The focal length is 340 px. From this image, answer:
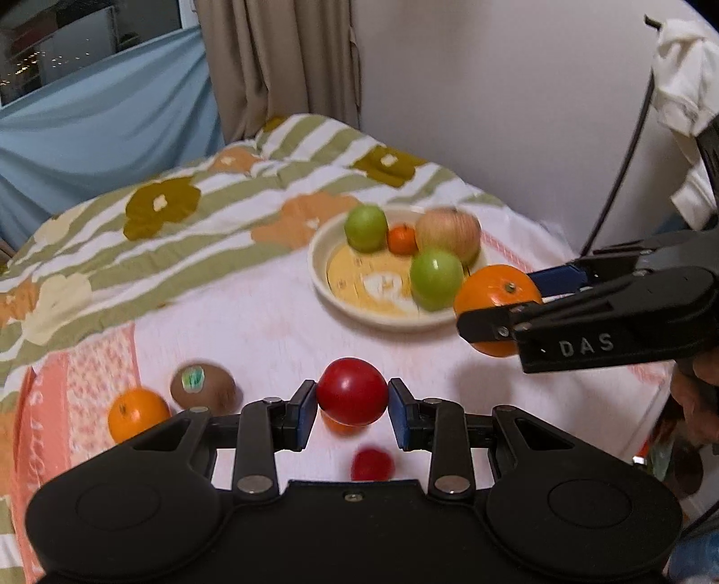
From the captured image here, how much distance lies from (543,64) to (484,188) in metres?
0.507

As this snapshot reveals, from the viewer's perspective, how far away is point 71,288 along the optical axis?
0.630 m

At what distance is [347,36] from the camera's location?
1070 millimetres

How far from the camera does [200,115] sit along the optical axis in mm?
1173

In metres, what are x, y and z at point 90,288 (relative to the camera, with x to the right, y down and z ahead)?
(-0.630, -0.058, 0.621)

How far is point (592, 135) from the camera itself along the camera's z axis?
24.64 inches

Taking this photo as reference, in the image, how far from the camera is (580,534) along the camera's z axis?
0.038 meters

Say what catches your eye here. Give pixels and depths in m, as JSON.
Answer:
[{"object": "red fruit", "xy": [351, 390], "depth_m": 0.136}, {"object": "tablecloth", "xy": [270, 324], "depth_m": 0.335}]

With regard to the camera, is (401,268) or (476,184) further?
(476,184)

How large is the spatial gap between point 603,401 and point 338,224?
0.359 meters

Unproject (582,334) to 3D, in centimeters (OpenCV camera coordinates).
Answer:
(7.9, 0.8, 9.6)

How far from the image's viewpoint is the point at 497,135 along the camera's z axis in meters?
0.893

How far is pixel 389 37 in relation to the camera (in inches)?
38.43

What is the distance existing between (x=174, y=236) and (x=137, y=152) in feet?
2.489

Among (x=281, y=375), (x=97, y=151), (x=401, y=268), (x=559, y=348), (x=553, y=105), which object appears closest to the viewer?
(x=559, y=348)

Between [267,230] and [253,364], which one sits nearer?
[253,364]

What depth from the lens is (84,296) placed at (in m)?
0.611

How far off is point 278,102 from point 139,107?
60.6 cm
